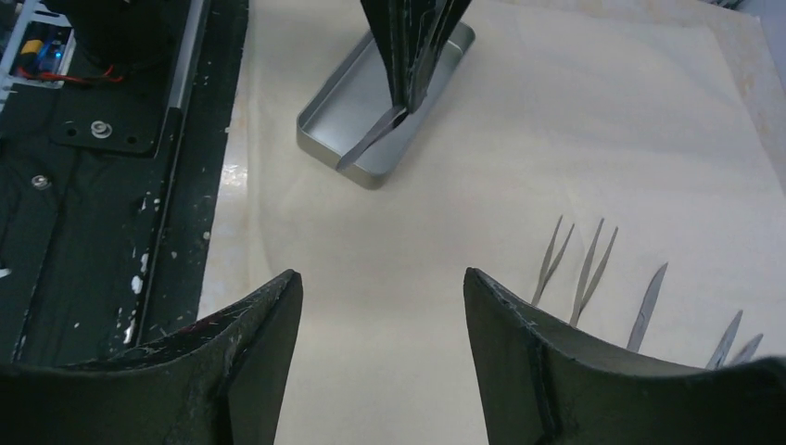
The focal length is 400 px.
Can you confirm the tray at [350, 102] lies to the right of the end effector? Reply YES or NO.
NO
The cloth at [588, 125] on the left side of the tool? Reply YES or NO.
NO
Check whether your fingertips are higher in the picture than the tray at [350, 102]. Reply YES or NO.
NO.
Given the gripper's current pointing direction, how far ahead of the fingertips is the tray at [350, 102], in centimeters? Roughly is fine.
The tray at [350, 102]: 24 cm.
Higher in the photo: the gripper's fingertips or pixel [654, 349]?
The gripper's fingertips are higher in the photo.
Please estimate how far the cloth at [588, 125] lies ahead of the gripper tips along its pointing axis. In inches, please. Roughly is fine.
Still 11 in.
